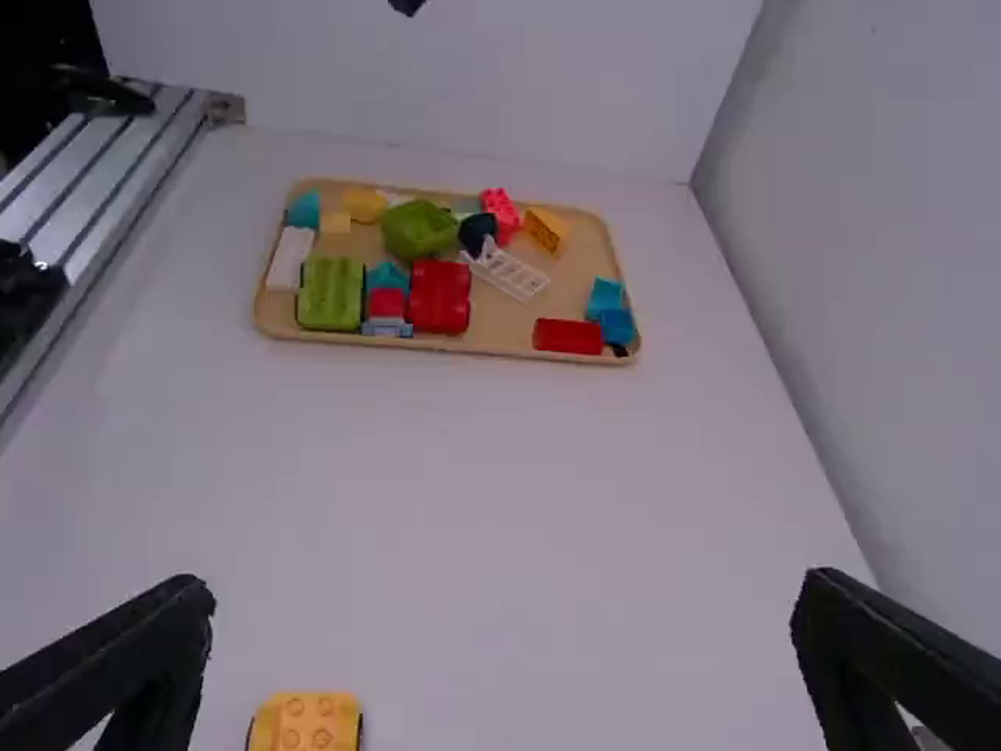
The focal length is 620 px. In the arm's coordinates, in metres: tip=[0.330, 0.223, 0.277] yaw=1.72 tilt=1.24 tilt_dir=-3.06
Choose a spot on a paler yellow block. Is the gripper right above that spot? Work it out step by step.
Paler yellow block: at (304, 720)
Where the gripper would land: below the image
Error right in the image: about -0.060 m
Error up in the image: about 0.062 m
Image right, in the arm's axes = (cos(yaw), sin(yaw)) = (cos(1.72), sin(1.72)) = (-0.149, 0.989)
Image up, in the arm's axes = (-sin(yaw), cos(yaw)) = (-0.989, -0.149)
Move = error right * image right + error up * image up = -0.060 * (-0.149, 0.989) + 0.062 * (-0.989, -0.149) = (-0.052, -0.069) m
Target = tip + move = (0.330, 0.223) + (-0.052, -0.069) = (0.278, 0.154) m
Distance to move = sqrt((-0.052)^2 + (-0.069)^2) = 0.086 m
Lined up (within 0.02 m)? 0.086 >= 0.02, so no
